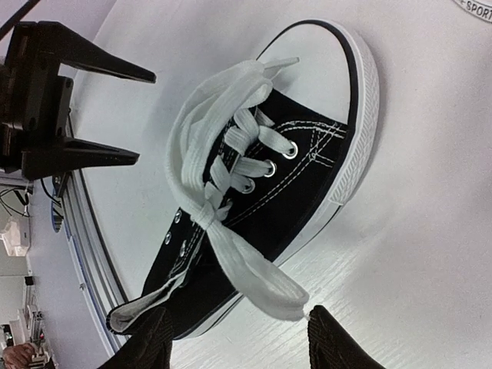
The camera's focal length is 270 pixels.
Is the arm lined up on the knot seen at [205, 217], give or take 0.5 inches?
no

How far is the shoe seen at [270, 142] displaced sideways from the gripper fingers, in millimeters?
Estimate: 13 millimeters right.

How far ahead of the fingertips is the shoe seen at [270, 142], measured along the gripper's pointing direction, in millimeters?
That'd be 64 millimeters.

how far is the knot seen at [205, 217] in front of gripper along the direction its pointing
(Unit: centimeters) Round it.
4 centimeters more.

